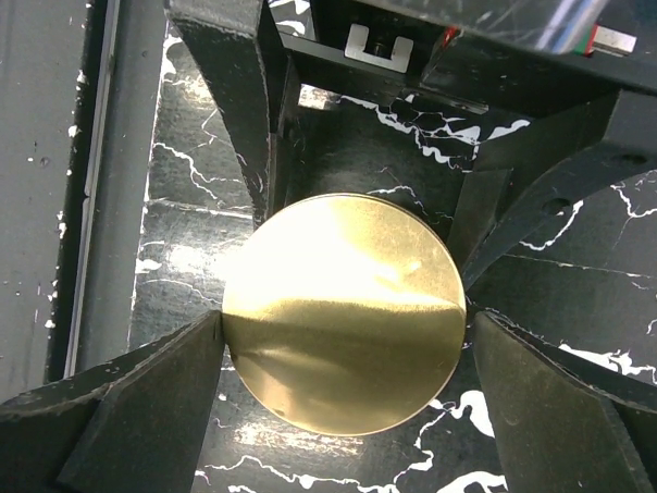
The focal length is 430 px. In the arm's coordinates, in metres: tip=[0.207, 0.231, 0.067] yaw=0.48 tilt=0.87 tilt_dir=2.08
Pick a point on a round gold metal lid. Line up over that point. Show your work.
Round gold metal lid: pixel (344, 312)
Spot straight below the gripper: (347, 321)
Offset right in the image ≈ 0.000 m
Offset up in the image ≈ 0.004 m
Image right, in the arm's axes = (cos(yaw), sin(yaw)) = (cos(0.48), sin(0.48)) = (0.887, 0.462)
Image up, in the arm's axes = (-sin(yaw), cos(yaw)) = (-0.462, 0.887)
Move = offset right × image right + offset up × image up = 0.000 × (0.887, 0.462) + 0.004 × (-0.462, 0.887) = (-0.002, 0.004) m
Target = tip + move = (0.207, 0.231) + (-0.002, 0.004) = (0.205, 0.235) m
Length of the move = √((-0.002)² + 0.004²) = 0.004 m
Lined up before moving (within 0.02 m)? 0.004 < 0.02, so yes
